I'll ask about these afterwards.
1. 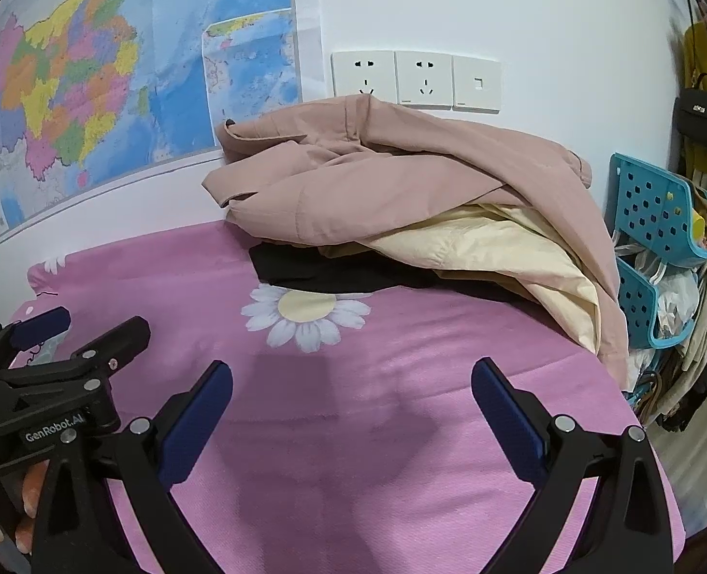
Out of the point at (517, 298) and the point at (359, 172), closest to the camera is the point at (359, 172).
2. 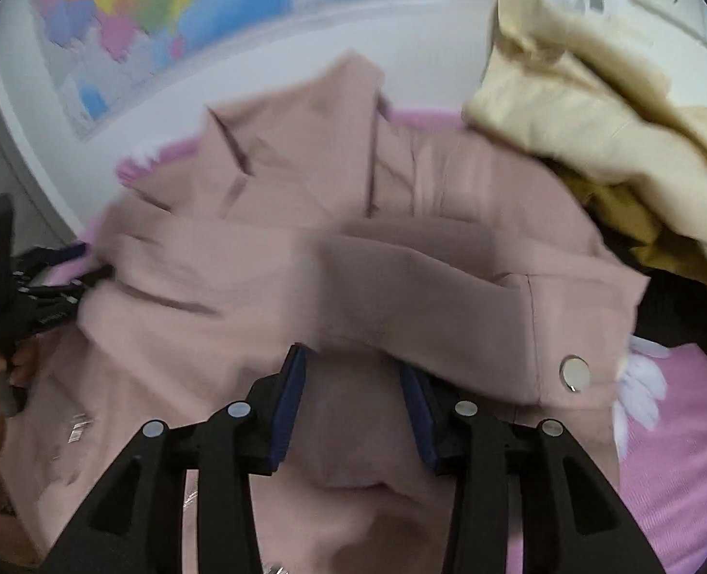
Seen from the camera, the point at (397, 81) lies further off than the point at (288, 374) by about 9.5 centimeters.
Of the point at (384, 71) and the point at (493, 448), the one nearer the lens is the point at (493, 448).
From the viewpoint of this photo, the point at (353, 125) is 16.7 centimeters away.
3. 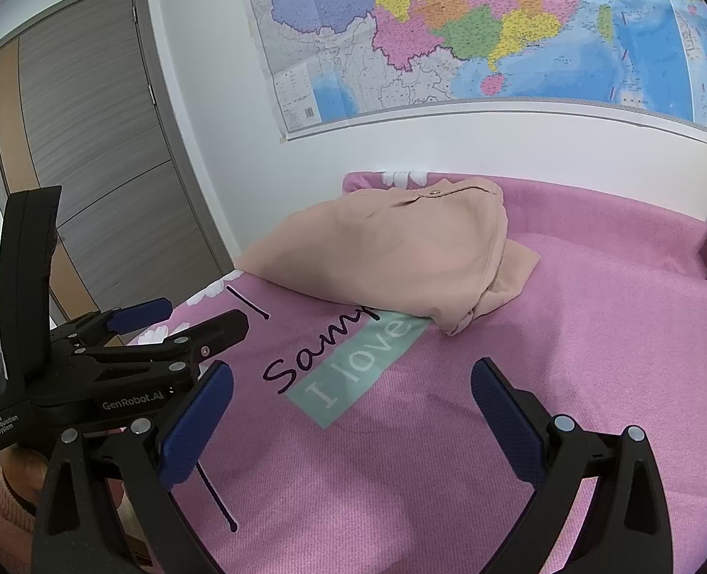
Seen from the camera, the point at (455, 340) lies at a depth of 21.8 centimeters.
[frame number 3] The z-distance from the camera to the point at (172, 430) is 6.7 centimeters.
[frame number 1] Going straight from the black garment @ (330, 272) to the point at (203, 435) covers 24.8 centimeters.
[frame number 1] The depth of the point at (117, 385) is 23.1 centimeters.
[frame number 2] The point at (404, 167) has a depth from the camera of 16.1 centimeters.
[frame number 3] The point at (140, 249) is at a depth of 106.4 centimeters.
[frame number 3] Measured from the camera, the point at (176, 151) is 105.9 centimeters away.
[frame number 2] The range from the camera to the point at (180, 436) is 6.3 centimeters.
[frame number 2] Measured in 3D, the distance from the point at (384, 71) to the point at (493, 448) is 23.5 centimeters.
